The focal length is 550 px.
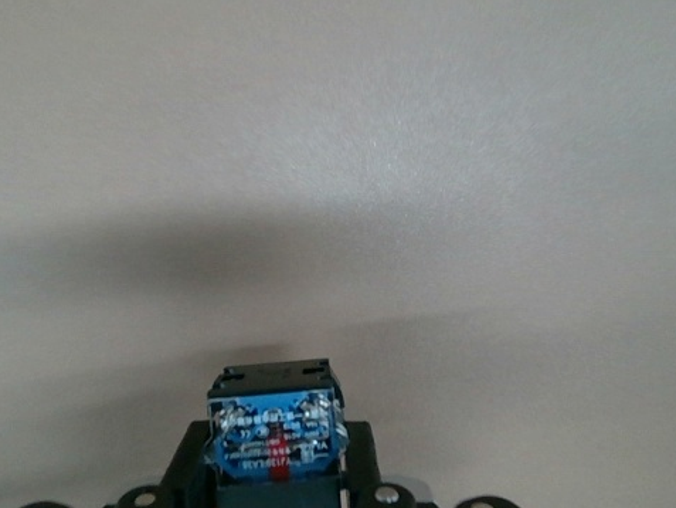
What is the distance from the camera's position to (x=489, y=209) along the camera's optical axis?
19.7 cm

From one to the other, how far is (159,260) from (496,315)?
0.400ft

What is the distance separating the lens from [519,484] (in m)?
0.206

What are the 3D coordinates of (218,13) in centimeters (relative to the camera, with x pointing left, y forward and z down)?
(4.1, 18.5, -8.2)

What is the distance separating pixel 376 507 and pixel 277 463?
3.2 cm

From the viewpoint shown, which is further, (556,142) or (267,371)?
(556,142)

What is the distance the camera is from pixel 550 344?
0.203 m

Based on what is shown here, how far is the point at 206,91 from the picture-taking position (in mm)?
187

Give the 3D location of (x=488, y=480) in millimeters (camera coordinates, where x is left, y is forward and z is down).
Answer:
(-56, 205, 84)

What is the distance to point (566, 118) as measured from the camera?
0.197m

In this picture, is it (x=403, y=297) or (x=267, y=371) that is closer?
(x=267, y=371)

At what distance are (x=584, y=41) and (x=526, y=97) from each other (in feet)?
0.093

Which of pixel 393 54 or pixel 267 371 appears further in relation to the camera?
pixel 393 54

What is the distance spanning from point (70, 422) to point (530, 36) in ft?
0.699

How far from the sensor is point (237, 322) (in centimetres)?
19.4

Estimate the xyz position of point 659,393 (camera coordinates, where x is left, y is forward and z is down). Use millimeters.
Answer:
(-120, 208, 52)

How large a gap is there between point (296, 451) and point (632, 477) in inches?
5.73

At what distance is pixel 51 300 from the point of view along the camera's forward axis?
0.616 feet

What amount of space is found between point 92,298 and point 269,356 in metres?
0.066

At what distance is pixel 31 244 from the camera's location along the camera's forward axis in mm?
186

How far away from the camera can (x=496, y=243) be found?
19.9cm
